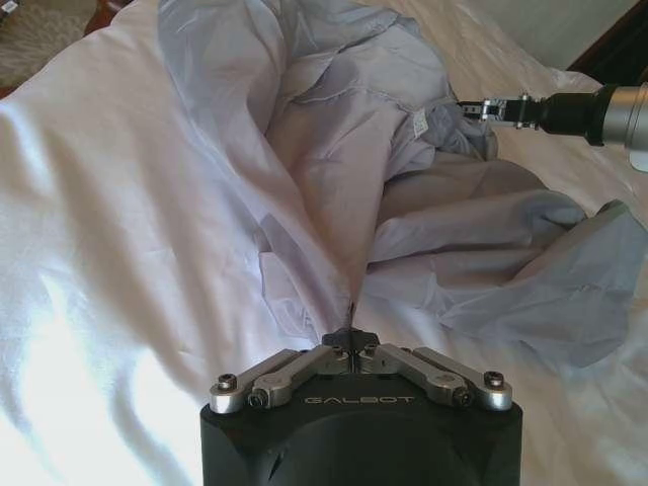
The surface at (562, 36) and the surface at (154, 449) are 412.8 centimetres apart.
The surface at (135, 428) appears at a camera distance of 19.1 centimetres.
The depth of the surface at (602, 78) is 301.4 centimetres.
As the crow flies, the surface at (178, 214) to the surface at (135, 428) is 12.7 centimetres.
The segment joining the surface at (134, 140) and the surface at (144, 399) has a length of 16.1 centimetres.
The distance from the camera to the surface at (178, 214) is 25.5 centimetres.
